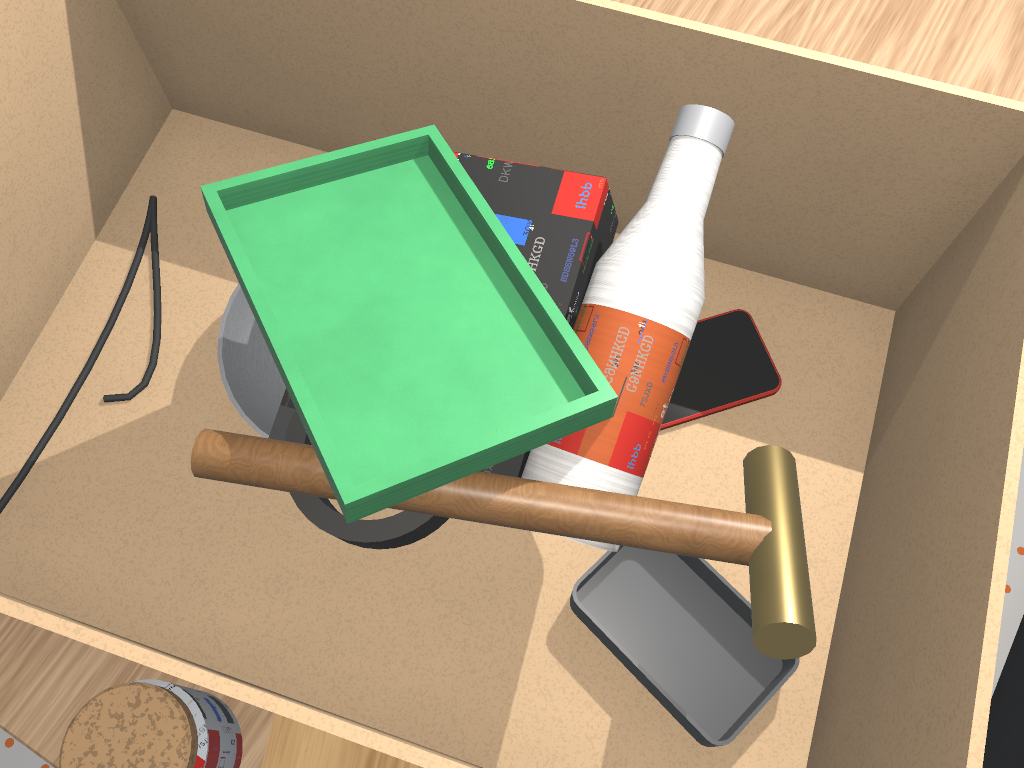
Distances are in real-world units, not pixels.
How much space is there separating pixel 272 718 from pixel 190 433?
20.2 cm

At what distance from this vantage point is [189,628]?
1.949 feet

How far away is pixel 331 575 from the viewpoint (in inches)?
23.88

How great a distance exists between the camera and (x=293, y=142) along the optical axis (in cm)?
74.0

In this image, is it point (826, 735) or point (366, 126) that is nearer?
point (826, 735)

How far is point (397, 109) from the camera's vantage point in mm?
656

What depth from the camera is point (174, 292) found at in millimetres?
689

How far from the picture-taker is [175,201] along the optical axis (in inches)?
28.33

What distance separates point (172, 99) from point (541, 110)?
0.325 meters

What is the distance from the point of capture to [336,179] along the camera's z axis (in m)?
0.530

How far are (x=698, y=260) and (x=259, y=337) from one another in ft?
1.063

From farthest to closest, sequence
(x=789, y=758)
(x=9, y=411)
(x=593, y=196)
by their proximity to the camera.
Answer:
(x=9, y=411), (x=789, y=758), (x=593, y=196)

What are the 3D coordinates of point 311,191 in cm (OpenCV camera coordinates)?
(-11.3, -10.9, 52.3)

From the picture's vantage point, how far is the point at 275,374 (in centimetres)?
64.7

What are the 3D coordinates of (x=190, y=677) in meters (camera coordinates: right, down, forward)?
(-0.130, 0.119, 0.374)

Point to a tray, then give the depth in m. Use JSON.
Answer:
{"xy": [402, 318], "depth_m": 0.476}

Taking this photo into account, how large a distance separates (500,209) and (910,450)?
0.917 ft

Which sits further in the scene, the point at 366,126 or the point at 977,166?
the point at 366,126
